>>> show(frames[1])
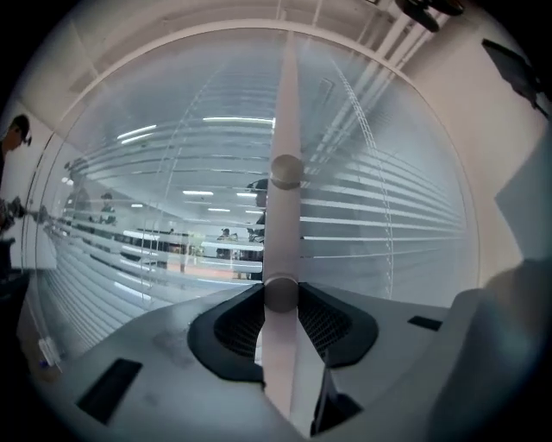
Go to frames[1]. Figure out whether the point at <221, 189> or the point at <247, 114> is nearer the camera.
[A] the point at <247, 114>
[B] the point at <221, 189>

[B]

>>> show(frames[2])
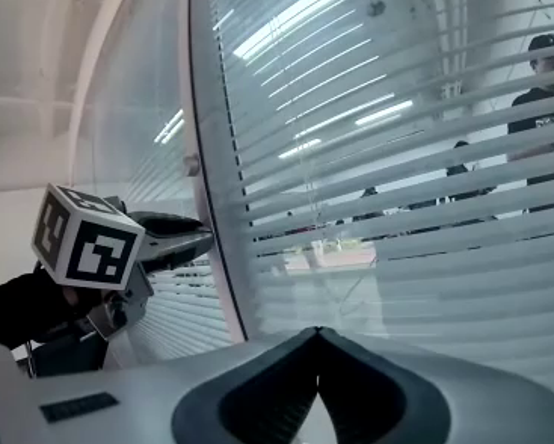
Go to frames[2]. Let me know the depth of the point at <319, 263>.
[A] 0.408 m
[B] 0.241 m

[B]

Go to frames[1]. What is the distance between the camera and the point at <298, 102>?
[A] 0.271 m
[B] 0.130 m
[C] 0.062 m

[B]

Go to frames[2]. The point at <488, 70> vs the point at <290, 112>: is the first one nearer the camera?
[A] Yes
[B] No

[A]

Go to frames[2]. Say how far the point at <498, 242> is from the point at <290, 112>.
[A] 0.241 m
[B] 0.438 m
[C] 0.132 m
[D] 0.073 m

[A]

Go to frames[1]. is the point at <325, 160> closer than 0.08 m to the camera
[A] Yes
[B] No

[B]

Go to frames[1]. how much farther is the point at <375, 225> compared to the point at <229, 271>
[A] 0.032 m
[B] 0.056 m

[A]

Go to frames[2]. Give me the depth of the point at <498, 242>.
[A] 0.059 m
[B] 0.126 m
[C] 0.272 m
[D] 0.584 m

[B]

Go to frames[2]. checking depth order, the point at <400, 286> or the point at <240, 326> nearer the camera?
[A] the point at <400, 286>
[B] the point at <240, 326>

[A]

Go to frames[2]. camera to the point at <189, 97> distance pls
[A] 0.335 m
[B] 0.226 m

[A]

